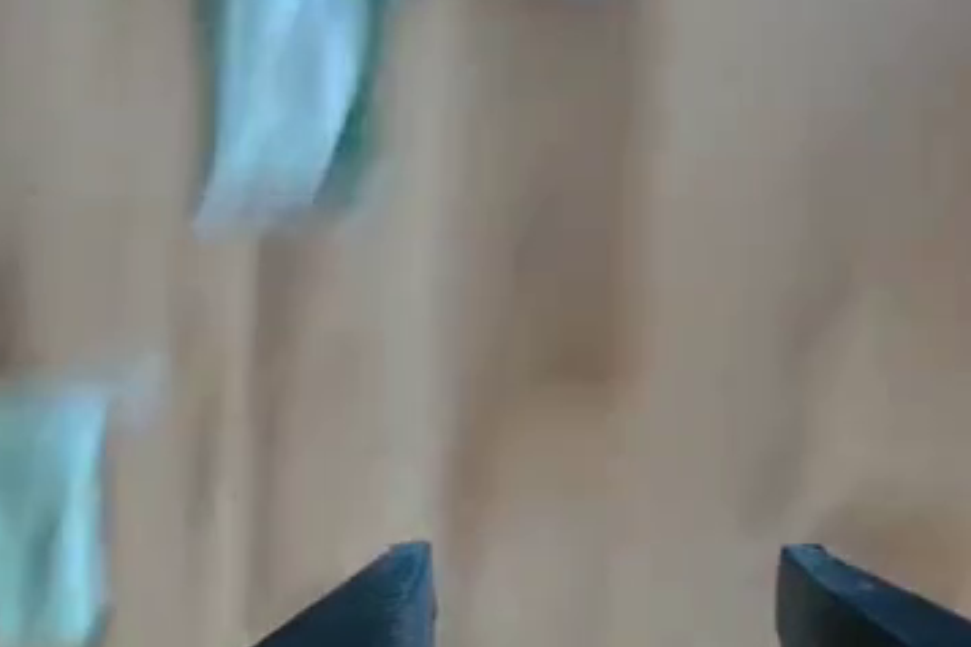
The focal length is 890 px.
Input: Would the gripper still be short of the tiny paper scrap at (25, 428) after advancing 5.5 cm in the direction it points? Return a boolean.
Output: True
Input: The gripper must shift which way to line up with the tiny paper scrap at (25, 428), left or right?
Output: Left
